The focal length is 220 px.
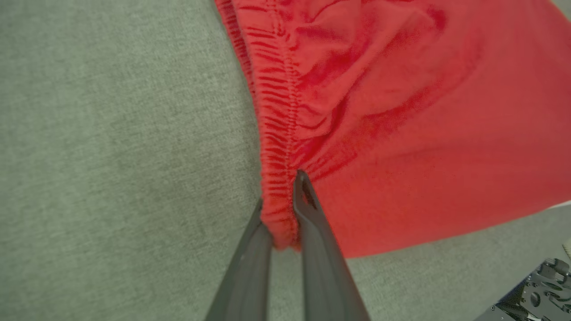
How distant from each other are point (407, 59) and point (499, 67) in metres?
0.065

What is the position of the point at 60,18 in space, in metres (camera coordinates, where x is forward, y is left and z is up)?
(0.092, 0.102, 0.062)

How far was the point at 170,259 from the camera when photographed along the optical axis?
0.286ft

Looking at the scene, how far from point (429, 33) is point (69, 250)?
196mm

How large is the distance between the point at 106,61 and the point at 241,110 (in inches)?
2.45

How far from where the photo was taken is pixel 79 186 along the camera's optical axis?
8.4cm

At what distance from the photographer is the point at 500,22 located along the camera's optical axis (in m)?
0.124

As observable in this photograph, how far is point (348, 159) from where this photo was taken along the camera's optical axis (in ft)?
0.330

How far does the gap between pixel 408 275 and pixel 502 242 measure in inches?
2.73

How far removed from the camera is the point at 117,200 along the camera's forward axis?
8.6cm

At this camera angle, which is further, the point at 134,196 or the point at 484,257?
the point at 484,257

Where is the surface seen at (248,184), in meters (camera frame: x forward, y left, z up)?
(0.094, 0.016, -0.013)

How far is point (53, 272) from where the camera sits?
0.080m

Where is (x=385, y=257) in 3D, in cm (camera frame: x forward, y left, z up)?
(10.6, -5.0, -5.1)

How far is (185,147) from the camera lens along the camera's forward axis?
0.300 feet

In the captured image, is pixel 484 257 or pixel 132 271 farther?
pixel 484 257

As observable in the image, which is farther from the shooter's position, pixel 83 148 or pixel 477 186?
pixel 477 186

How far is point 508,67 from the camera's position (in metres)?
0.123

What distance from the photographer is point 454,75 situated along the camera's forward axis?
0.116m

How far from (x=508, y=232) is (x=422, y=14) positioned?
0.138 metres

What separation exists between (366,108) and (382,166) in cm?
2.9
